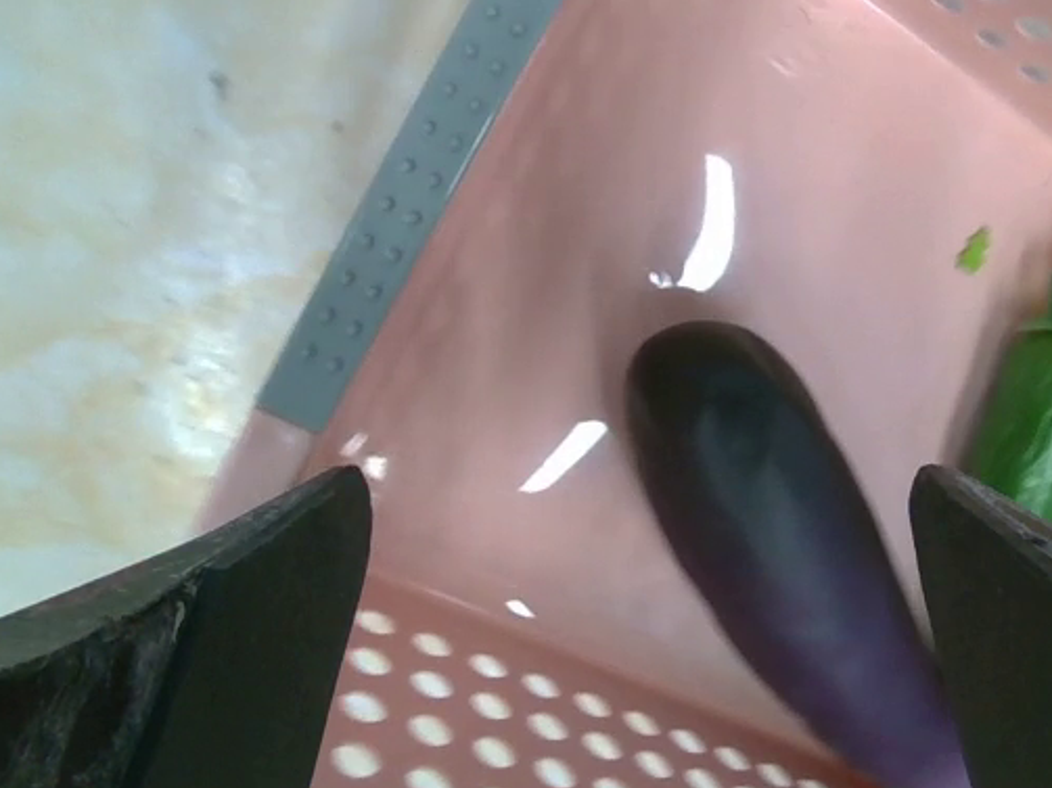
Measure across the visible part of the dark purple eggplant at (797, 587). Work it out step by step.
Physical size ~ 4.5 cm
Edges: (719, 626), (884, 544)
Apparent size = sqrt((884 - 719)**2 + (626 - 544)**2) = 184 px
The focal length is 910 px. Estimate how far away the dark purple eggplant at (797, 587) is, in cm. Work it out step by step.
Distance from the camera = focal length * physical size / apparent size = 910 * 4.5 / 184 = 22.3 cm
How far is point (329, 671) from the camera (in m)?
0.129
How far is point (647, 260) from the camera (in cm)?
23.0
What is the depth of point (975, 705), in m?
0.120
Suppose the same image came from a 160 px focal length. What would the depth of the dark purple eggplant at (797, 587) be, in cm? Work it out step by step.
Distance from the camera = focal length * physical size / apparent size = 160 * 4.5 / 184 = 3.9 cm
